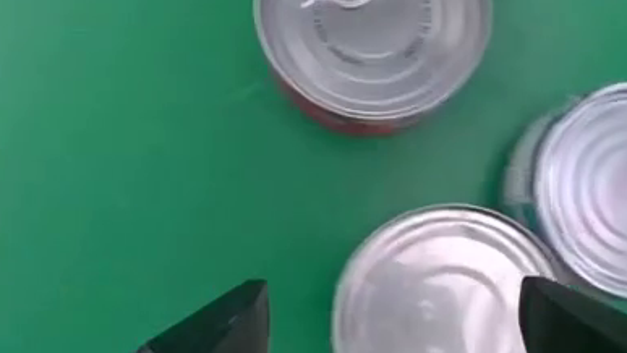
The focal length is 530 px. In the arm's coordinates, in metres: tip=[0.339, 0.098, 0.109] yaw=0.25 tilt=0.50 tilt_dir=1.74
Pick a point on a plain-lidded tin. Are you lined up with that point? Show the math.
Plain-lidded tin: pixel (443, 327)
Going straight down, the gripper lands at: (362, 296)
Offset right in the image ≈ 0.029 m
Offset up in the image ≈ -0.012 m
Image right, in the arm's axes = (cos(yaw), sin(yaw)) = (cos(0.25), sin(0.25)) = (0.969, 0.247)
Image up, in the arm's axes = (-sin(yaw), cos(yaw)) = (-0.247, 0.969)
Move = offset right × image right + offset up × image up = 0.029 × (0.969, 0.247) + (-0.012) × (-0.247, 0.969) = (0.031, -0.004) m
Target = tip + move = (0.339, 0.098) + (0.031, -0.004) = (0.370, 0.094) m
Distance to move = √(0.031² + (-0.004)²) = 0.031 m
Lined up (within 0.02 m)? 0.031 ≥ 0.02, so no
